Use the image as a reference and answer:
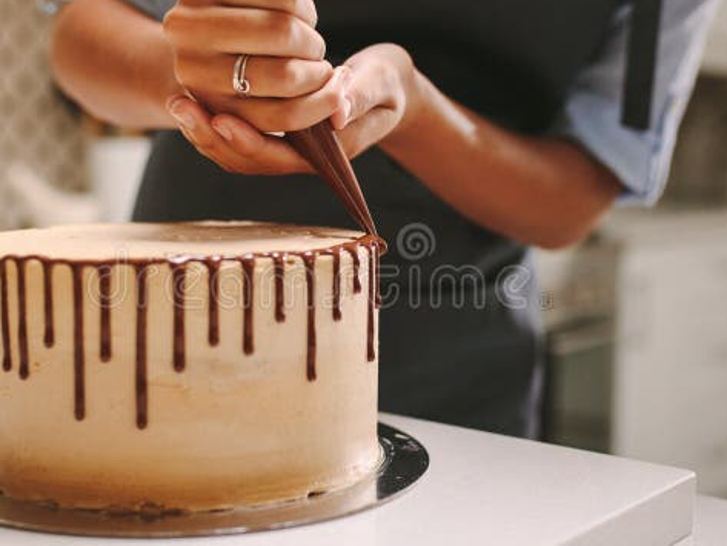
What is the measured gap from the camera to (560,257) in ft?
9.67

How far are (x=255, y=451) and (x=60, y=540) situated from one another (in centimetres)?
15

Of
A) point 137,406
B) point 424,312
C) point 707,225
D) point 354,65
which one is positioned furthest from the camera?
point 707,225

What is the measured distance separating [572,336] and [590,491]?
7.40ft

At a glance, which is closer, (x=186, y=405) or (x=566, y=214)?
(x=186, y=405)

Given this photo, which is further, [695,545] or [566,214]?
[566,214]

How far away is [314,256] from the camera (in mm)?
720

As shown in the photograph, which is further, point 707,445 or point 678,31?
point 707,445

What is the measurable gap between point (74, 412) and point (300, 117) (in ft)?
0.86

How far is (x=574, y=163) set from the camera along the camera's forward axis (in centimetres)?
129

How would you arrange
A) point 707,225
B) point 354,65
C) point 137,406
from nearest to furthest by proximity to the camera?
point 137,406 → point 354,65 → point 707,225

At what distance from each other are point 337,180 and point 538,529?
1.00 feet

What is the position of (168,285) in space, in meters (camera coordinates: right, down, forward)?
(-0.13, 0.01, 0.68)

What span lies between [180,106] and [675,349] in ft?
8.75

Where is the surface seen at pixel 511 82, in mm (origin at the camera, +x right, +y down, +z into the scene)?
(182, -235, 1307)

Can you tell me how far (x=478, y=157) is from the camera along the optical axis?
3.78 ft

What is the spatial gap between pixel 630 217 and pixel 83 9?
2.53 meters

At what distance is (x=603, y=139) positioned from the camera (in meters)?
1.27

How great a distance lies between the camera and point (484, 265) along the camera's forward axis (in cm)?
130

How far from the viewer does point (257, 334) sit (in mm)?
706

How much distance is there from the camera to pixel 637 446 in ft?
10.0

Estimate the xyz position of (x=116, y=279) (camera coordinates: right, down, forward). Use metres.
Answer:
(-0.16, 0.00, 0.68)

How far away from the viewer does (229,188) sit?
1229mm
